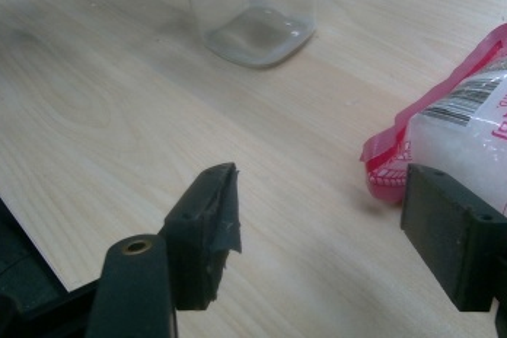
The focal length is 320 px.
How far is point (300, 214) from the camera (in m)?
0.153
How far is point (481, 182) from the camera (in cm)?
11.5
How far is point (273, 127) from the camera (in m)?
0.185
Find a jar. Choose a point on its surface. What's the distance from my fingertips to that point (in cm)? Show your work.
Where the fingertips would meet: at (315, 181), depth ≈ 11.2 cm
Jar: at (255, 21), depth ≈ 25.0 cm
Forward = object depth − fingertip depth = 25.0 − 11.2 = 13.8 cm
Right of the fingertips ≈ -3.7 cm
Down from the fingertips ≈ -11.9 cm
Straight-line distance = √(forward² + right² + down²) = √(13.8² + (-3.7)² + (-11.9)²) = 18.6 cm
